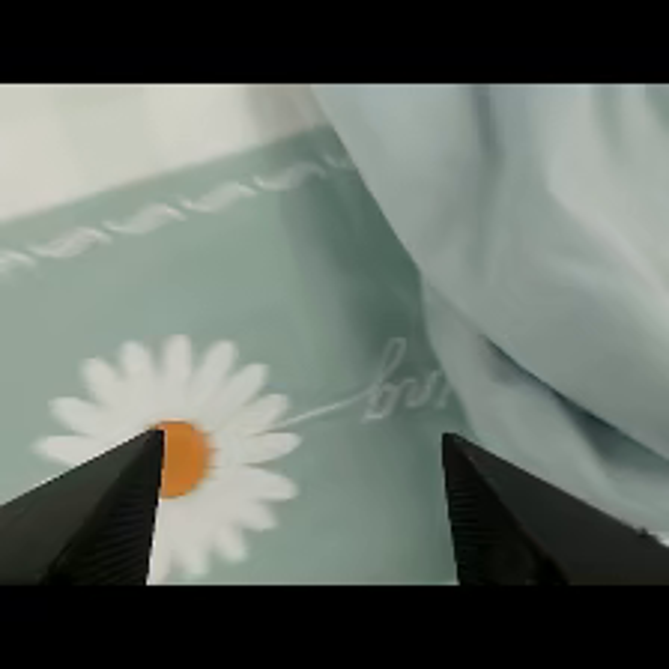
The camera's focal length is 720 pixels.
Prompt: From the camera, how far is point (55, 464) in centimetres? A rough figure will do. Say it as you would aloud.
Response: thirty-three centimetres

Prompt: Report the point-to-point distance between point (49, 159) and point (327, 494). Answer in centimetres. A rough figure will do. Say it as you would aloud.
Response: twenty centimetres

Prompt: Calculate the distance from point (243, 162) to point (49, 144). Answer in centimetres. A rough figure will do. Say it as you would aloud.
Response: nine centimetres

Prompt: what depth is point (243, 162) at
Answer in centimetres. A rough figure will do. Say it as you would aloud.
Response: thirty-three centimetres

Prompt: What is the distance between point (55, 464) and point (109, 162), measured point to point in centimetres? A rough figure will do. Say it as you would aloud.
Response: fourteen centimetres

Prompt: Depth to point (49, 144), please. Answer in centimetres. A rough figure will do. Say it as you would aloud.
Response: thirty-two centimetres

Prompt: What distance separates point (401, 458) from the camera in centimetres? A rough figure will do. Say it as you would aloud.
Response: thirty-six centimetres

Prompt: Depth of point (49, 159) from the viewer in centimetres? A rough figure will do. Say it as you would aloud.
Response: thirty-two centimetres

